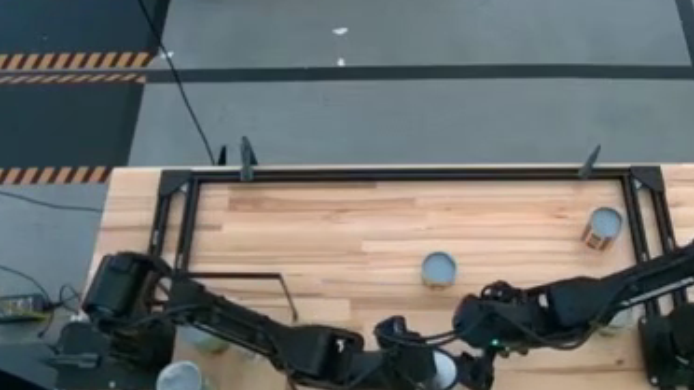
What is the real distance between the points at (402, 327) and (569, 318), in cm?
26.3
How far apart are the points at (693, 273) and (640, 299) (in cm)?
7.1
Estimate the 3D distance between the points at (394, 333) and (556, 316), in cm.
25.5
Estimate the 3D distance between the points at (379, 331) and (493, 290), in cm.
19.0
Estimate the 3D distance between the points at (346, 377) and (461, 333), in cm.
18.2
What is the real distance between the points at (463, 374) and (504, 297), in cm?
14.5
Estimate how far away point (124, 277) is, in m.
0.68
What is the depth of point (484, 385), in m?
0.88
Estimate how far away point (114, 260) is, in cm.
68.6
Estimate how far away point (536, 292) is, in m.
0.81
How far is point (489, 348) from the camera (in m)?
0.89
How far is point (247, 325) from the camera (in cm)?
72.0
